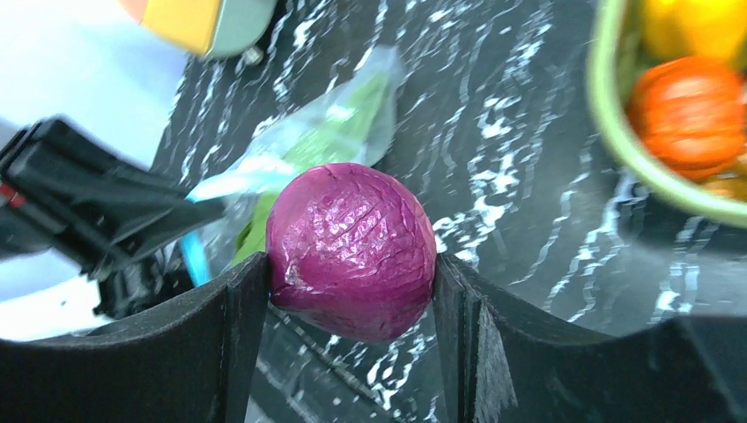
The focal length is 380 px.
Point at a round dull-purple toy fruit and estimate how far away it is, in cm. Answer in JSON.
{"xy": [351, 240], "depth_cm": 12.7}
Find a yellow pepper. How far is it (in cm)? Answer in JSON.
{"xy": [691, 26], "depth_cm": 23.1}
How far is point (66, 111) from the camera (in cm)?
61.7
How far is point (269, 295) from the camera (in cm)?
14.0
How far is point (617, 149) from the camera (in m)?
0.180
